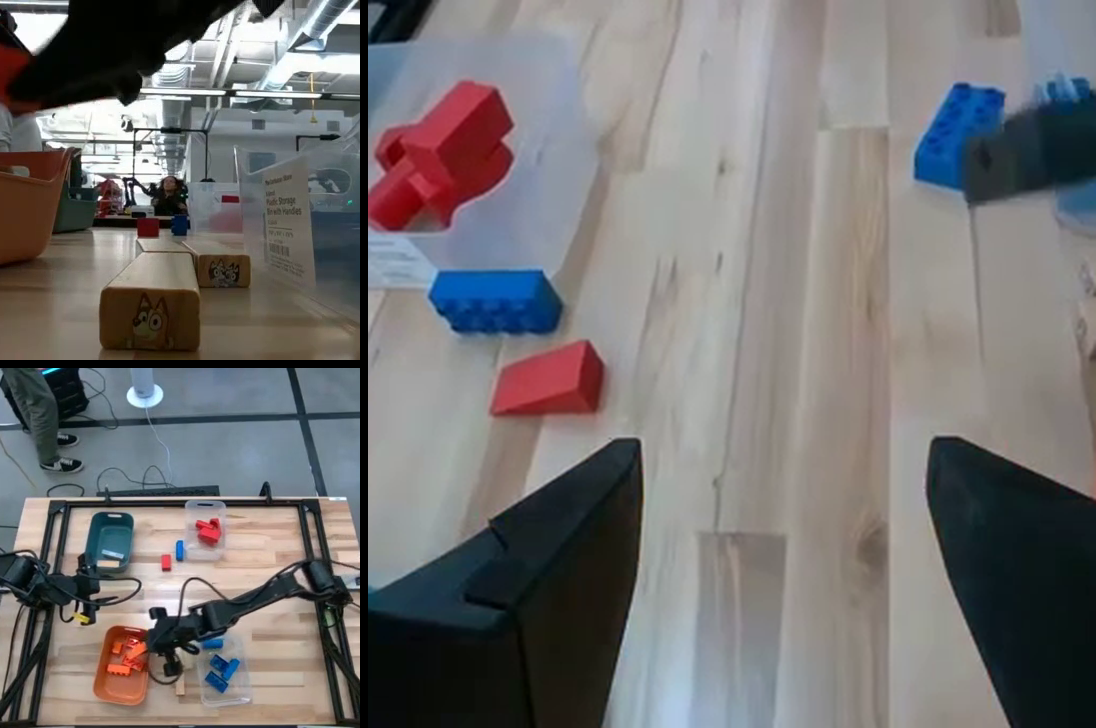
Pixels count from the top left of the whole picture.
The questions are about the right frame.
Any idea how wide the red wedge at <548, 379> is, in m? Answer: My estimate is 0.033 metres.
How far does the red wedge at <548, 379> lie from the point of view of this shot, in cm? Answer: It's roughly 35.3 centimetres from the lens.
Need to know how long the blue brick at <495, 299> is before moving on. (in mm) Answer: Roughly 71 millimetres at its longest.
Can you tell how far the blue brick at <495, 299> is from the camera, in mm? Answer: That's 371 millimetres.
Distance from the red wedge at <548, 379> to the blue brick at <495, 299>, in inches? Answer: Somewhere around 2.2 inches.
